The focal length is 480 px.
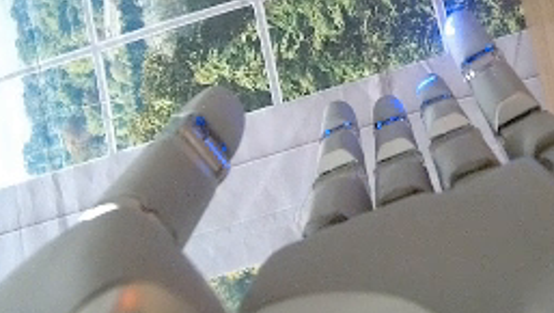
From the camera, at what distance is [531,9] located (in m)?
0.421

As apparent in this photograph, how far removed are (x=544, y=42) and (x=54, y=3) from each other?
1.809ft

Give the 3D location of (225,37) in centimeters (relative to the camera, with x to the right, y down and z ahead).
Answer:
(-5.3, -12.5, 55.7)

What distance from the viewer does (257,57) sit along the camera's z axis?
54.6cm

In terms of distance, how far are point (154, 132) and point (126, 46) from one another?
99mm

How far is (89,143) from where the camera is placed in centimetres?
60.6

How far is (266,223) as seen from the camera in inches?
21.46

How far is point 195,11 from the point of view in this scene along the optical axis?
0.567 m

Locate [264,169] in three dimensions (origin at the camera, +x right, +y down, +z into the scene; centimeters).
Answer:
(-0.8, 1.0, 54.5)

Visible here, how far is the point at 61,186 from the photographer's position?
616mm

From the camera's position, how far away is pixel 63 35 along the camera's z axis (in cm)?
61.8

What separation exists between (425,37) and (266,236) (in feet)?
0.851

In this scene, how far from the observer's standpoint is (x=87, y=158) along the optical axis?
60.7 centimetres

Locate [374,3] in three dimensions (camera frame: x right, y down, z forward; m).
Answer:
(0.107, -0.154, 0.504)

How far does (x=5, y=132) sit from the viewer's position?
0.639m
